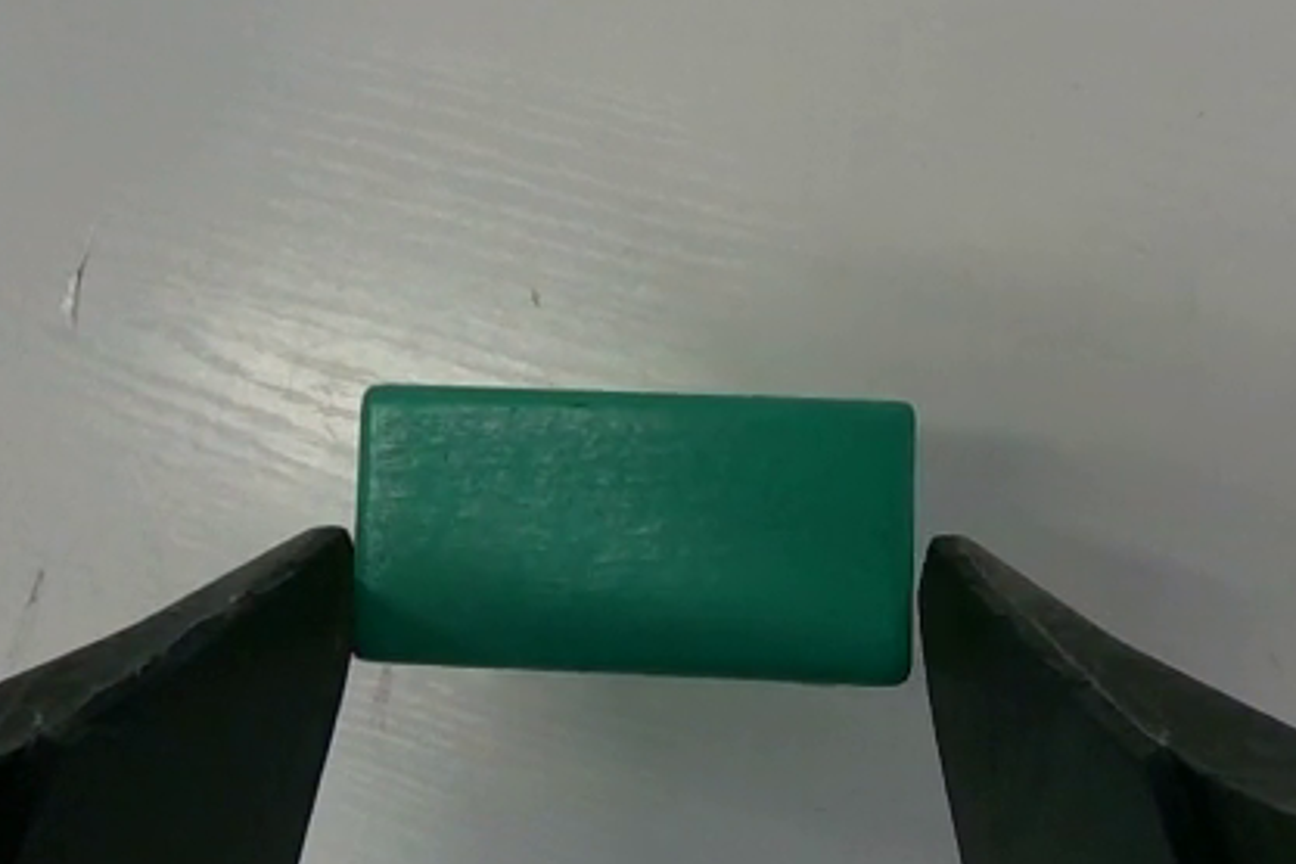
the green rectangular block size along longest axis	6 centimeters
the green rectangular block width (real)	3 centimeters
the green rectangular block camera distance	13 centimeters
